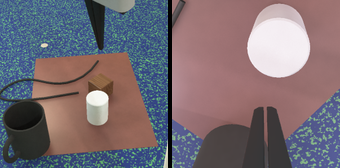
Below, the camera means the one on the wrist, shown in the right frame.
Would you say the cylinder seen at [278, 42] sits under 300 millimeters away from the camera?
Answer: Yes
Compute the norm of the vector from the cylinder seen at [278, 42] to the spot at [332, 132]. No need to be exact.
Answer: Close to 154 millimeters.
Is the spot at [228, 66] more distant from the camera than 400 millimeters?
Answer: No
